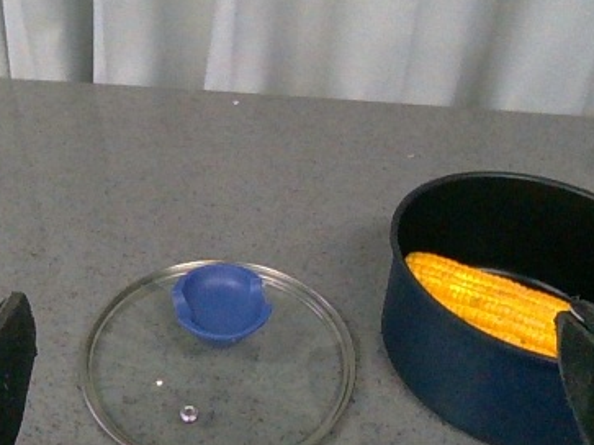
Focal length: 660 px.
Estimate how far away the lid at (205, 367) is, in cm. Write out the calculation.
Physical size: about 16.7 cm
Opposite edges: (83, 358), (354, 378)
Apparent size = sqrt((354 - 83)^2 + (378 - 358)^2) = 272 px
Distance from the camera = focal length * physical size / apparent size = 660 * 16.7 / 272 = 40.5 cm
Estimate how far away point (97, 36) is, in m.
0.722
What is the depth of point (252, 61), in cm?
73.1
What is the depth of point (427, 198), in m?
0.429
